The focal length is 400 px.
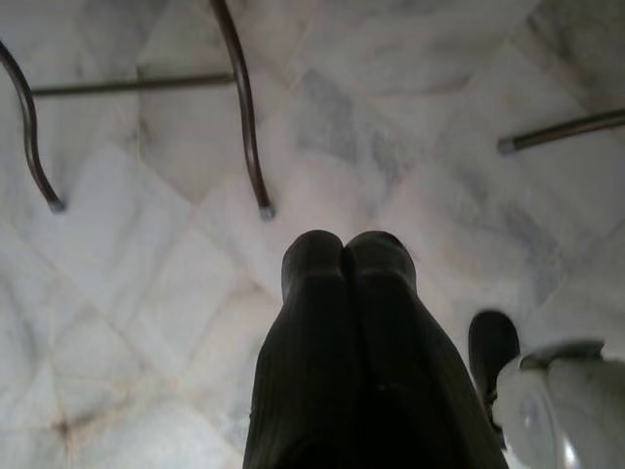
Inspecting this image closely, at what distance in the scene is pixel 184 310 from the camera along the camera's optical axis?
725 mm

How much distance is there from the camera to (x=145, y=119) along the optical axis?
0.80 meters

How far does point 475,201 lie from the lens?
0.62 m

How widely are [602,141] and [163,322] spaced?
0.78 m

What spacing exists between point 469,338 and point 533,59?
44.8 centimetres

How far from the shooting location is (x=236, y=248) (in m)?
0.71

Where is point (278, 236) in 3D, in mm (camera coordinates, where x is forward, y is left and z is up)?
(692, 65, -5)

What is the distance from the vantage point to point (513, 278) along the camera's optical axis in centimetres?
60.2

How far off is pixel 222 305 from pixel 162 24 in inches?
23.24

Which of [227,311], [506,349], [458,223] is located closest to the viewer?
[506,349]

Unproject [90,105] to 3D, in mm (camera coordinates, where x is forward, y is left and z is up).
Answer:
(842, 477, 272)

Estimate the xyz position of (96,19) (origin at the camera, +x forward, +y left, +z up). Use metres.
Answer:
(0.861, 0.475, 0.463)

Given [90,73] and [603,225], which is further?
[90,73]

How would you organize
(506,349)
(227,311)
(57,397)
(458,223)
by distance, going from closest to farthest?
(506,349), (458,223), (227,311), (57,397)

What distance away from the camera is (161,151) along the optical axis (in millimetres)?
777

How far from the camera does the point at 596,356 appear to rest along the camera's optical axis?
259 mm

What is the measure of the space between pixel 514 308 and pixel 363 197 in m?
0.28

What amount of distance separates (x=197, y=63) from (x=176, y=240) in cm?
35.3

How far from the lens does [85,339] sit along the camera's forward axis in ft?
2.54

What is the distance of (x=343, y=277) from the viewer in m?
0.08

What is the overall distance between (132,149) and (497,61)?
0.68 m

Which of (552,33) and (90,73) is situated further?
(90,73)

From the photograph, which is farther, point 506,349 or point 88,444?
point 88,444
